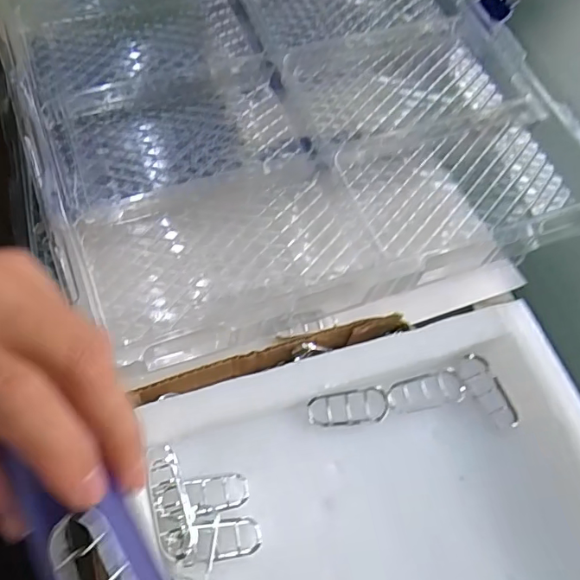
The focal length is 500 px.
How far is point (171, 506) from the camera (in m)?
0.277
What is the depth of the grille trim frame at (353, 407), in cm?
31.3
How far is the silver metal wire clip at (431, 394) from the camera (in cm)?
32.0
